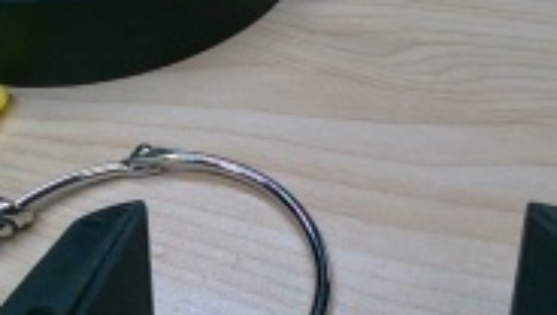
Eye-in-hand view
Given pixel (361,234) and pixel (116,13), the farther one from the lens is pixel (116,13).
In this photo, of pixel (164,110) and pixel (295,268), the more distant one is pixel (164,110).
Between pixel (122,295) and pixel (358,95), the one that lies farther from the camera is pixel (358,95).
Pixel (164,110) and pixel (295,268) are 2.8 inches apart.
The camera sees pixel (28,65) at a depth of 8.2 inches.
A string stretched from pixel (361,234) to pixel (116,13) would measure 3.9 inches.
